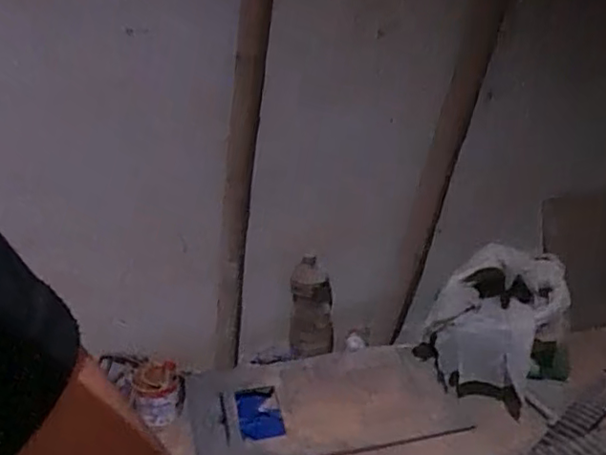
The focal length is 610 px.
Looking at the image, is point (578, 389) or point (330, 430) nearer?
point (330, 430)

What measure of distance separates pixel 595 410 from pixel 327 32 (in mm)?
1028

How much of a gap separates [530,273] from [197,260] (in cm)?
78.1

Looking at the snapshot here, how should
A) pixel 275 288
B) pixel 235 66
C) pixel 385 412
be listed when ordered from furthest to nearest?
pixel 275 288 > pixel 385 412 > pixel 235 66

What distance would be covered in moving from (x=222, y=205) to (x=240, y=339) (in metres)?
0.349

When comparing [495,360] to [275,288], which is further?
[275,288]

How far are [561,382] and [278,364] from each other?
693mm

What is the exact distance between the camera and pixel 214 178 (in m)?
1.414

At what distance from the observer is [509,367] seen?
1.303 meters

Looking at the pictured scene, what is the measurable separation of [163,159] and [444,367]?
2.646 ft

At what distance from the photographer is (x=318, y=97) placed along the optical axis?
1028 mm

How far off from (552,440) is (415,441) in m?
0.280

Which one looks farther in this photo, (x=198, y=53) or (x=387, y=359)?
(x=387, y=359)

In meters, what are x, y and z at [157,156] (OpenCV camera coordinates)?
(-0.351, -0.171, 1.468)

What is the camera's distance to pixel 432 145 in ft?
3.770

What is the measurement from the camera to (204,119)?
1329 mm

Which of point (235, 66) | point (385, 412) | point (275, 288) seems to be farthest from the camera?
point (275, 288)

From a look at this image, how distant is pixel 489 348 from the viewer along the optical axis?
132.6 centimetres

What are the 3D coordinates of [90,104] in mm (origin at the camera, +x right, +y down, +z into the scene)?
(-475, -274, 1361)

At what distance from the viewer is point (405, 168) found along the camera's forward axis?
1191 mm

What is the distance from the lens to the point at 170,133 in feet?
4.663

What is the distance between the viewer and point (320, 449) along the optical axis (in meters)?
1.316

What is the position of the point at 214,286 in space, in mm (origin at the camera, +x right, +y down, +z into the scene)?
(-221, 147, 1521)
